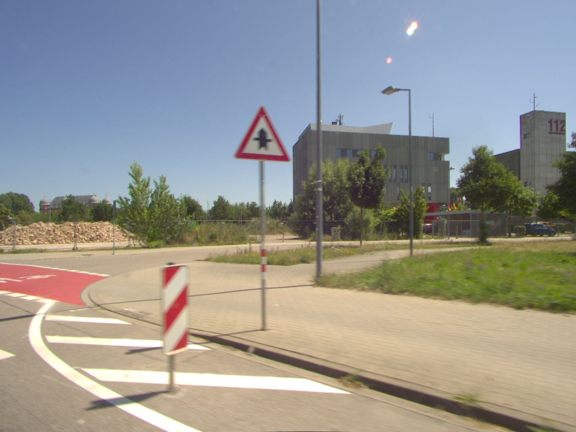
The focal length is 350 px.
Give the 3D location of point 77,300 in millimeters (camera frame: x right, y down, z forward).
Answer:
(-4564, 1756, 7860)

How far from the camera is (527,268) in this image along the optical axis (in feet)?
33.6

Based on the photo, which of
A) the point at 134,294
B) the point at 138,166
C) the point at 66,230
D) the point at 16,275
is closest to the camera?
the point at 134,294

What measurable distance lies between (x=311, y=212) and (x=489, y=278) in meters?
30.8

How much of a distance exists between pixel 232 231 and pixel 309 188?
11.2 metres

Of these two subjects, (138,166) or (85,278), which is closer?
(85,278)

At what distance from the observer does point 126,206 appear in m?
27.7

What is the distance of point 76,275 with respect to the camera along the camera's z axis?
12127 mm

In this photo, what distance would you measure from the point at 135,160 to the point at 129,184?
192cm

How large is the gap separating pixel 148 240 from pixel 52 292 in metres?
19.9

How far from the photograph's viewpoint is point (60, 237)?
128ft

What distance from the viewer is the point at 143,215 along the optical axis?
28402 mm

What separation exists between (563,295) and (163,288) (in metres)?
8.30

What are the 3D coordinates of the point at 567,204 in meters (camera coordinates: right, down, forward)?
(23.72, -0.98, 28.91)

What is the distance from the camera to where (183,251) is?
24110mm

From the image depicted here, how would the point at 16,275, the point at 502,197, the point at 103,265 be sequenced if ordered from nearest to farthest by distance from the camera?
1. the point at 16,275
2. the point at 103,265
3. the point at 502,197

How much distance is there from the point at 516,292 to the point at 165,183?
27.3 m

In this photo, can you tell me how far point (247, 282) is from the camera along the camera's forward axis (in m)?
9.14

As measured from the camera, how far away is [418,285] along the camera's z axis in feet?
23.8

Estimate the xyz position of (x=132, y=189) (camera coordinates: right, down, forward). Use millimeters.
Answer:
(-12345, -2012, 28794)

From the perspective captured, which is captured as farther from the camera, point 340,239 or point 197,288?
point 340,239

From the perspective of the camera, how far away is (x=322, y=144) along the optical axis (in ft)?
28.3

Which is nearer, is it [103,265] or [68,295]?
[68,295]
